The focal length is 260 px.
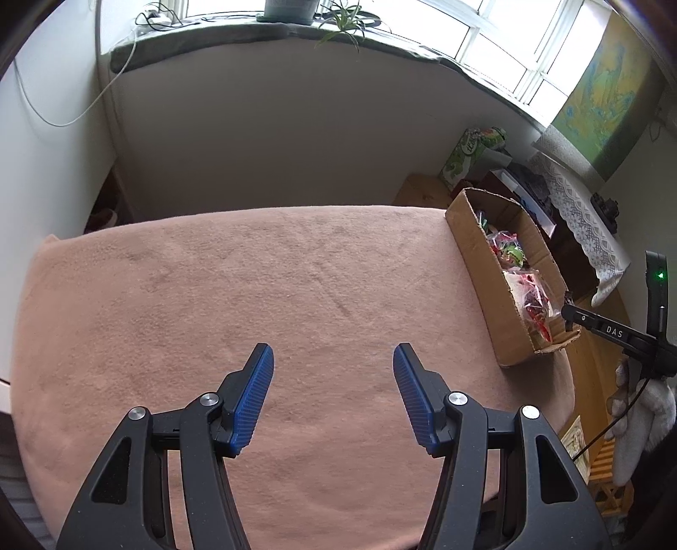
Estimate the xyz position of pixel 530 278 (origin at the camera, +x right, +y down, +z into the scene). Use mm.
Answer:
(293, -5, 307)

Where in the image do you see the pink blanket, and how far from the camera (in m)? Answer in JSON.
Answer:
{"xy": [253, 288], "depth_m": 0.251}

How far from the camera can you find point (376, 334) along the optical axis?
0.258m

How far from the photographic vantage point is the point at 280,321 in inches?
9.53

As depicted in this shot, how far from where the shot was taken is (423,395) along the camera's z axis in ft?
0.256

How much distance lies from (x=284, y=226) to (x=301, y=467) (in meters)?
0.253

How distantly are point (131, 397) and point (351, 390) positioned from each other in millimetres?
208

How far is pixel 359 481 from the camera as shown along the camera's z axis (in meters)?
0.179

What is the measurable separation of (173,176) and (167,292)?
1.904ft

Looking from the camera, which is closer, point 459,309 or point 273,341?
point 273,341

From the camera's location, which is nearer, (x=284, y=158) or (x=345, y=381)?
(x=345, y=381)

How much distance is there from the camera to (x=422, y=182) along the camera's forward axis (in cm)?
87.5

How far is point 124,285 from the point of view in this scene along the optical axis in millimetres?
213

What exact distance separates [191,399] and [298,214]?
0.779ft

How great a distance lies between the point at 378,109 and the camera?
2.018 ft

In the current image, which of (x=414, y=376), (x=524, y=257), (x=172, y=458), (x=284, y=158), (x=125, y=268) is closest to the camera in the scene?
(x=414, y=376)

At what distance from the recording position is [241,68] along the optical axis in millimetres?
416

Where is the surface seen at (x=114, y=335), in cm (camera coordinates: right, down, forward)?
(-21.7, 5.4, 18.6)
